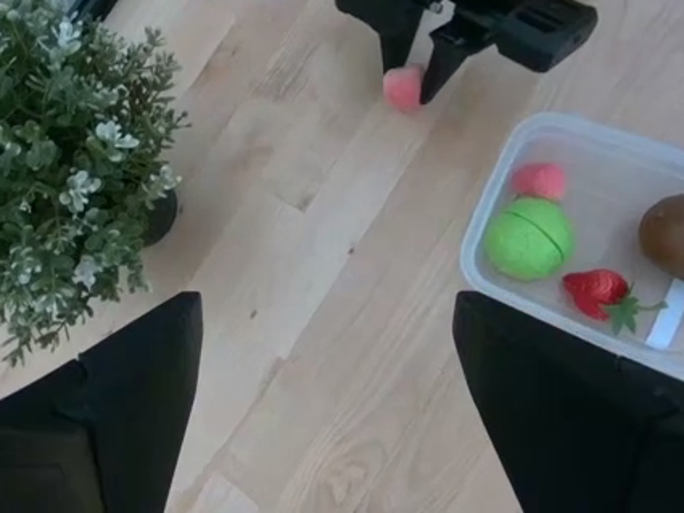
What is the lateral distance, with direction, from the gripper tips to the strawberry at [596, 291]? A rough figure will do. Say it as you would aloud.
Right: eighteen centimetres
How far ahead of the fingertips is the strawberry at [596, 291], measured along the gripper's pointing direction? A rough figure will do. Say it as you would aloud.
Nineteen centimetres
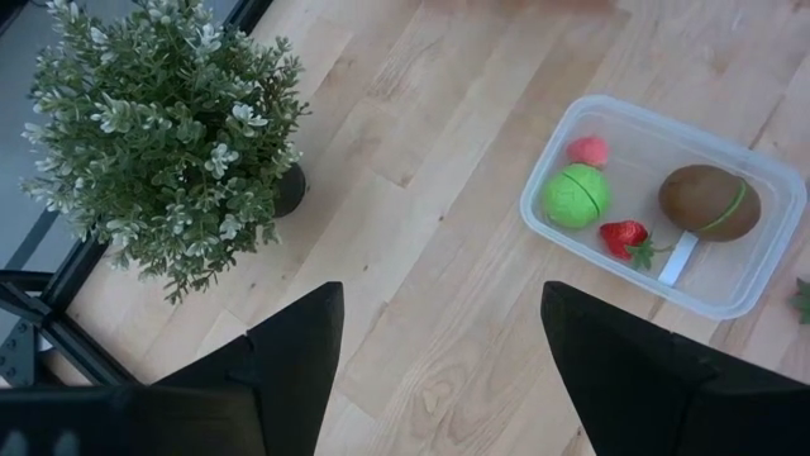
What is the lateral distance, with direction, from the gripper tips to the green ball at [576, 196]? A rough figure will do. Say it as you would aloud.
Right: twelve centimetres
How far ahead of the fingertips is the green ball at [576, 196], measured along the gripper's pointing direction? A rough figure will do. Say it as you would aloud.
Twenty-two centimetres
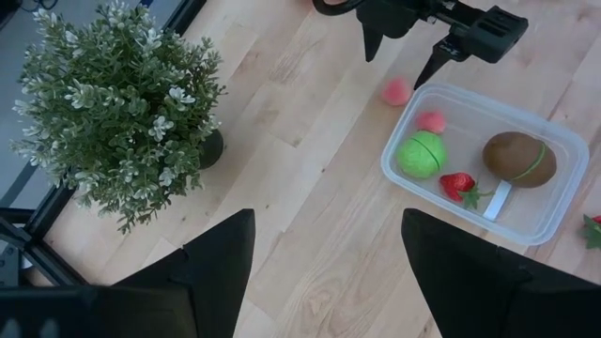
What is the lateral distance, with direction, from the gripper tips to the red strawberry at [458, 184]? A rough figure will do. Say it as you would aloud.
Right: sixteen centimetres
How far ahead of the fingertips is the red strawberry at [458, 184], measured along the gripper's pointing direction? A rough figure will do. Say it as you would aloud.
Twenty centimetres
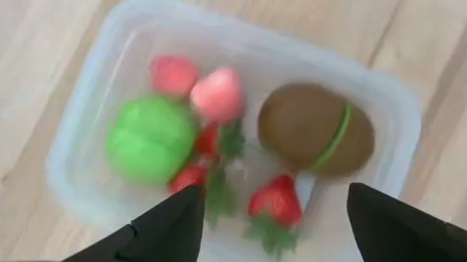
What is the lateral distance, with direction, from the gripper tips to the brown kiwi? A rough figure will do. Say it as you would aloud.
Right: two centimetres
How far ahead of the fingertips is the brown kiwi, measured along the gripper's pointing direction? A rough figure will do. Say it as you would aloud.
Five centimetres
